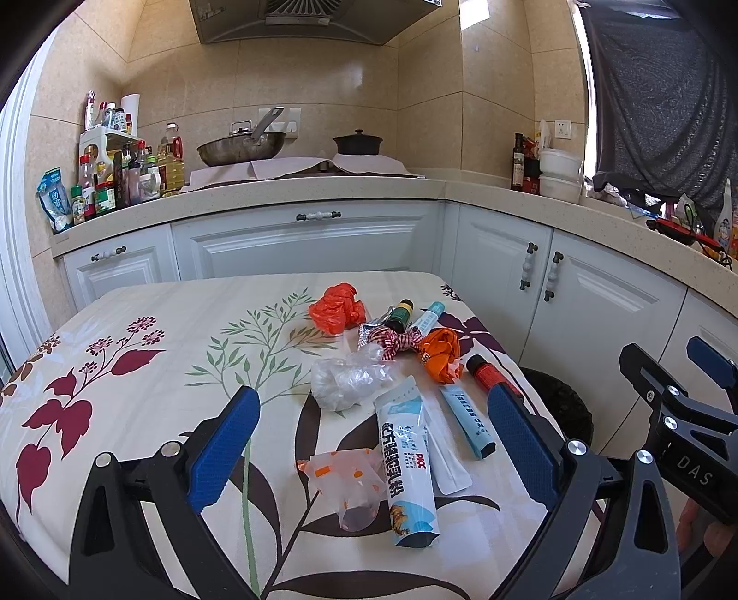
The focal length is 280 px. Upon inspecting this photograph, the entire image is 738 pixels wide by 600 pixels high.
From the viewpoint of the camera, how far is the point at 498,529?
0.125 meters

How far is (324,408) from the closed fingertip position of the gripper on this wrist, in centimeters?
10.5

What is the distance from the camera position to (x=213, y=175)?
663 millimetres

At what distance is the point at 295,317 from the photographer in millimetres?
368

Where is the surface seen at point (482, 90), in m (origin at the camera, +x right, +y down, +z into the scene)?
(0.409, -0.822, 0.765)

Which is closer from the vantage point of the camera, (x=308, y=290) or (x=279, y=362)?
(x=279, y=362)

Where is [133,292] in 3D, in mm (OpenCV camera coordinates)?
(-511, -36, 442)

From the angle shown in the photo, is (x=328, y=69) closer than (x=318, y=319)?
No

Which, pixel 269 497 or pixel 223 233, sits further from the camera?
pixel 223 233

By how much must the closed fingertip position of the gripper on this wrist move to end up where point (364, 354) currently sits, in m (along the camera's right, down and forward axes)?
(-0.008, 0.004, 0.114)

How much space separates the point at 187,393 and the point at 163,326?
0.577ft

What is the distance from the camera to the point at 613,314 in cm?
41.5

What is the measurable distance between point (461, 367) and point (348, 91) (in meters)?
1.325

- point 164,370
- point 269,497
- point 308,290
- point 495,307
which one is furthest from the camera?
point 495,307

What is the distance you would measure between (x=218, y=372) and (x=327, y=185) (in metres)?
0.557

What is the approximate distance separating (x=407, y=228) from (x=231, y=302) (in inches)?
23.00

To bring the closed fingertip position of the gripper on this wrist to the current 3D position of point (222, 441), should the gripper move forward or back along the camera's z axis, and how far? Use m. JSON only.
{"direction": "back", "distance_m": 0.053}

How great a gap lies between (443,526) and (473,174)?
41.00 inches

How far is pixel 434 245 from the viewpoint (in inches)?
35.27

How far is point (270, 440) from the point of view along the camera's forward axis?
0.191m

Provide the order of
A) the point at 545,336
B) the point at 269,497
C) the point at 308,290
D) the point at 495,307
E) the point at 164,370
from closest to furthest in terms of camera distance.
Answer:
the point at 269,497
the point at 164,370
the point at 308,290
the point at 545,336
the point at 495,307

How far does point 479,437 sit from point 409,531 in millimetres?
94

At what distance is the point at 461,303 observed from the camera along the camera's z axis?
1.371 feet

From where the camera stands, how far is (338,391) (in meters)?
0.213

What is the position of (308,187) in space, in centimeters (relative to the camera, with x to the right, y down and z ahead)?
(-16.1, -30.4, 64.6)

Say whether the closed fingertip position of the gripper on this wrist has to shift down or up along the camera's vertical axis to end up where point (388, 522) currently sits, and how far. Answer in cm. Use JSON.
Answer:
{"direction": "down", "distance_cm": 9.6}

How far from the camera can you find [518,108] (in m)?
0.848
